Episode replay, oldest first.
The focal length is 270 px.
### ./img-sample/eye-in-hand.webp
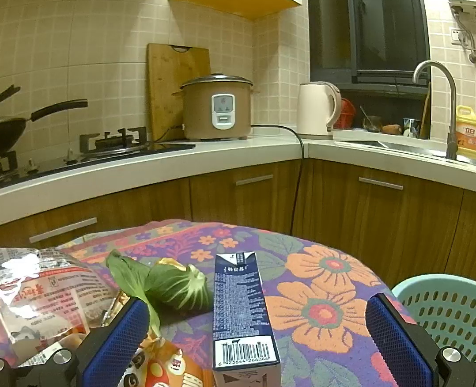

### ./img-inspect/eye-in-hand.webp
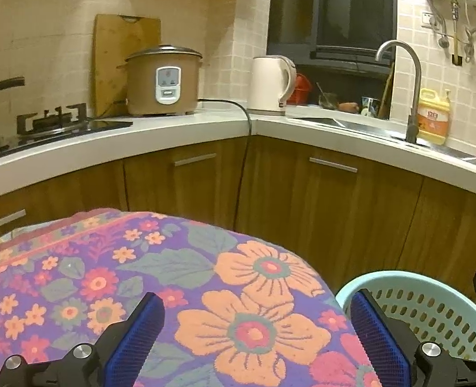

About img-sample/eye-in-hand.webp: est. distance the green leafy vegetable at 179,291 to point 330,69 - 152.0 cm
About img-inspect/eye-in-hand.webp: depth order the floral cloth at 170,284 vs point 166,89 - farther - point 166,89
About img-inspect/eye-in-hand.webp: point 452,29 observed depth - 72.8 cm
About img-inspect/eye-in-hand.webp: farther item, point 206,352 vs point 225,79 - point 225,79
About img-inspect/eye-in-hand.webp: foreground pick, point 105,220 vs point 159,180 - point 105,220
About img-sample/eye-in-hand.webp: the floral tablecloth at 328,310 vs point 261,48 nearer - the floral tablecloth at 328,310
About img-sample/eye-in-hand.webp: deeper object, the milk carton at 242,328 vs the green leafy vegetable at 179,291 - the green leafy vegetable
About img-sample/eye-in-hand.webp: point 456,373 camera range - 4.3 cm
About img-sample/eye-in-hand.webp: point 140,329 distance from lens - 9.6 cm
